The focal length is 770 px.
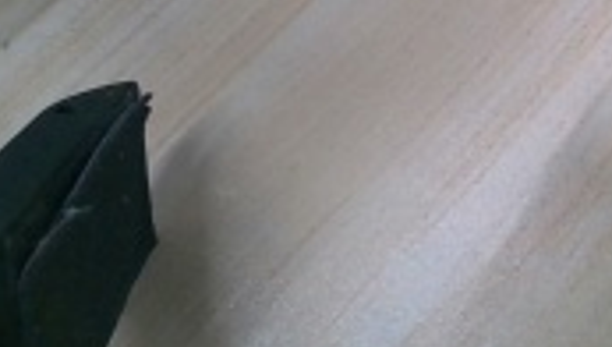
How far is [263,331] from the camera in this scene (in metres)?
0.102

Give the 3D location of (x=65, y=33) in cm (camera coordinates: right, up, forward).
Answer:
(-3.8, 2.2, 12.0)

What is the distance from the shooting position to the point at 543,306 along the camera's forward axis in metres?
0.101

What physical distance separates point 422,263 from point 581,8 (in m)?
0.050

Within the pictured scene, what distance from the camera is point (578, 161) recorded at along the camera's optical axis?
0.357ft

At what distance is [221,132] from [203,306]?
0.082 feet

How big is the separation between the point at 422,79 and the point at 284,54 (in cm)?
2.1

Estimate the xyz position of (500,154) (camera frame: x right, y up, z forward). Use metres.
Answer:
(0.028, 0.003, 0.110)

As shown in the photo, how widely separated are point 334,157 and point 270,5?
0.092ft

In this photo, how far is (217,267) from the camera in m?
0.105

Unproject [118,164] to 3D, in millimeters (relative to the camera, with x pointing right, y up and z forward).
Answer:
(-20, 1, 83)

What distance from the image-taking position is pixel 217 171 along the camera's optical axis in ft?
0.362

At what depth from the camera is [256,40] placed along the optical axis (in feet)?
0.388

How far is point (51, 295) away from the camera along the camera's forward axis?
70 millimetres

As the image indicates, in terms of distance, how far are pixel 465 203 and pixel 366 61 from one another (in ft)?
0.087

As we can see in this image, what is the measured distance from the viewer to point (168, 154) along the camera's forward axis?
0.112 m

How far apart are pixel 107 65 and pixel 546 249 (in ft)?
0.228

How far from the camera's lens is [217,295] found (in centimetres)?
10.4
